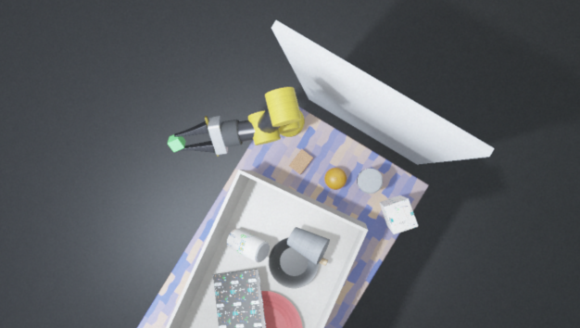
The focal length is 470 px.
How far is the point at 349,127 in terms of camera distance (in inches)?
84.01

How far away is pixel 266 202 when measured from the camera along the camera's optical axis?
151.6cm

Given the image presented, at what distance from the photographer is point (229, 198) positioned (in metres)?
1.372

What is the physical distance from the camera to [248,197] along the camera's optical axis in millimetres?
1524

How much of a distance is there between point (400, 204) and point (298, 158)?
1.205 feet

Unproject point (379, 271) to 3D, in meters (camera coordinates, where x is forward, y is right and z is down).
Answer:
(2.108, 0.398, 0.478)

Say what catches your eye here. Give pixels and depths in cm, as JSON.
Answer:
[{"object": "book", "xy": [240, 310], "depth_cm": 145.6}, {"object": "cup", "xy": [308, 244], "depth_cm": 139.7}, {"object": "can", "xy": [370, 181], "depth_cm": 137.2}, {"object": "plate", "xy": [290, 266], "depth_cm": 150.0}]

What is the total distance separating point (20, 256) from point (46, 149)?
51.2 centimetres

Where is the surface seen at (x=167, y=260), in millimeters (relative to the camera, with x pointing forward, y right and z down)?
(2225, -560, 442)

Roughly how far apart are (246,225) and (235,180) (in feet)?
0.729

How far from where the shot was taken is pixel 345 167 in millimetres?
1491

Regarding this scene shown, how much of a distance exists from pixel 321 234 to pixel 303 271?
0.124 metres

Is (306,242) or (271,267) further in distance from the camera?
(271,267)

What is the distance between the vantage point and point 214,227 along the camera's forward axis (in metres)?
1.364

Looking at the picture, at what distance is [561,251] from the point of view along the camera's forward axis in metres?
2.015

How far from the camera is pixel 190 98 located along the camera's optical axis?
2.226 m
